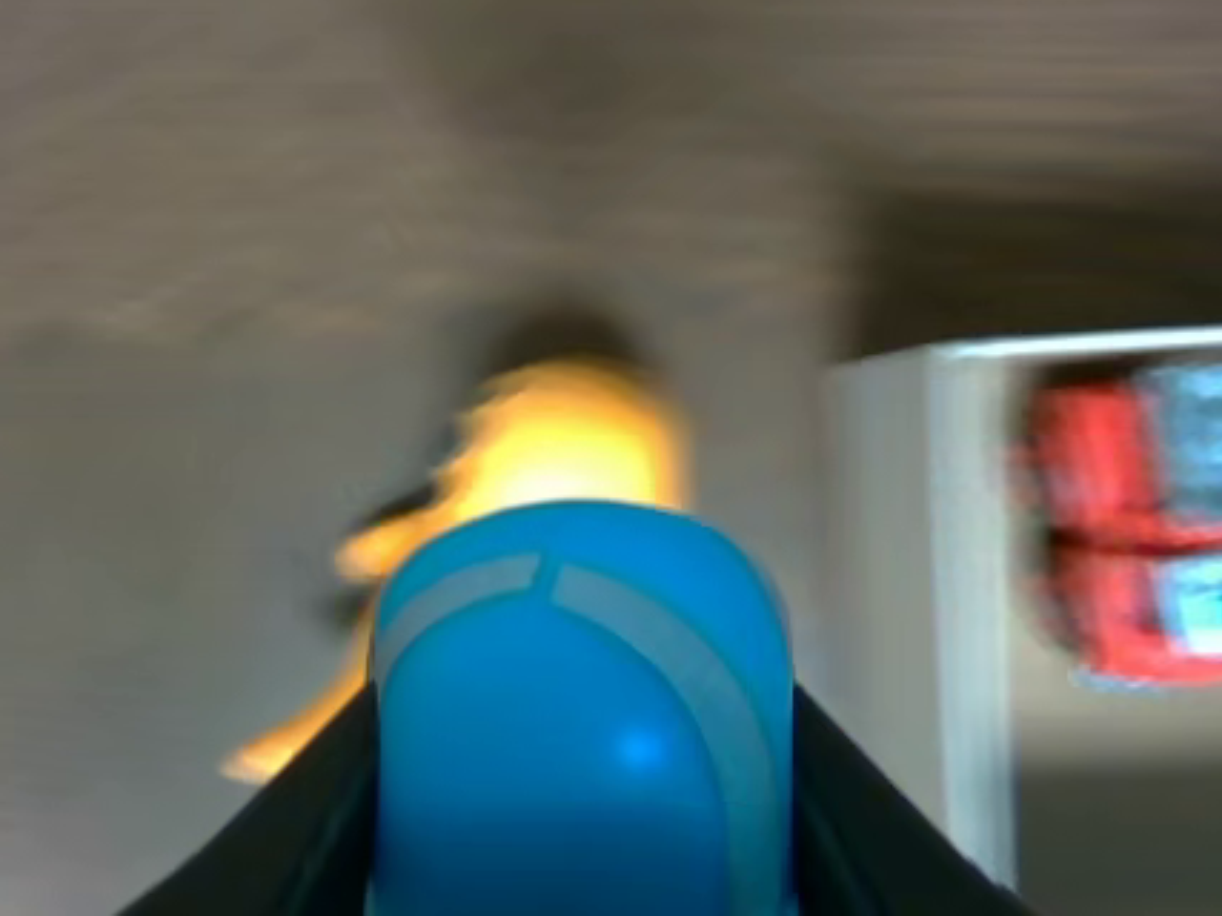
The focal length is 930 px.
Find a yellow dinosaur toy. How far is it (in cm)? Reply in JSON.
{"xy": [573, 433], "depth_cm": 26.0}
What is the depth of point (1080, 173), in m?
0.322
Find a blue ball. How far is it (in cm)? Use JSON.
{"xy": [579, 634], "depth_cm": 7.0}
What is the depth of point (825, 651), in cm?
31.7
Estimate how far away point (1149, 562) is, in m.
0.258
